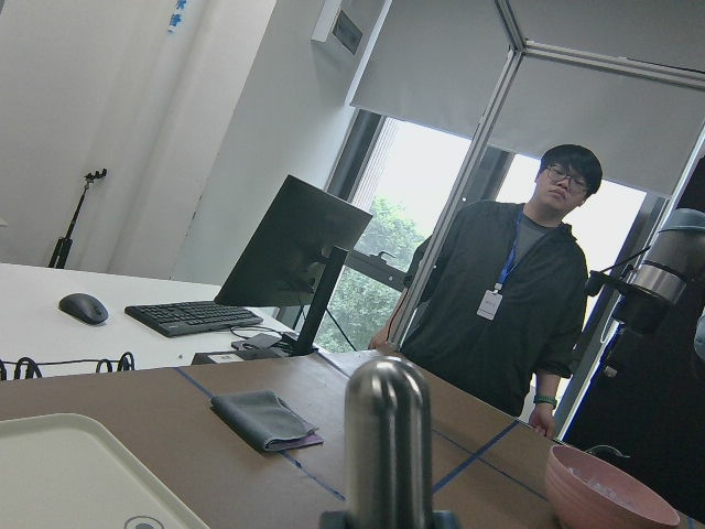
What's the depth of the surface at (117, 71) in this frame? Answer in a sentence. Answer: Seen from the camera, the surface at (117, 71) lies at a depth of 2.50 metres.
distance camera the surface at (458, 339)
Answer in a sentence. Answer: From where the picture was taken, the surface at (458, 339) is about 1.57 metres away.
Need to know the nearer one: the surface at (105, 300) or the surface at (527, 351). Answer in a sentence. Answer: Depth-wise, of the surface at (105, 300) and the surface at (527, 351), the nearer is the surface at (105, 300).
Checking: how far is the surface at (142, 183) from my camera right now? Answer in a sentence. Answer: Judging by eye, the surface at (142, 183) is 2.49 metres from the camera.
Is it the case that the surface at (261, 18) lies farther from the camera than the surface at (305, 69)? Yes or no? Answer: No
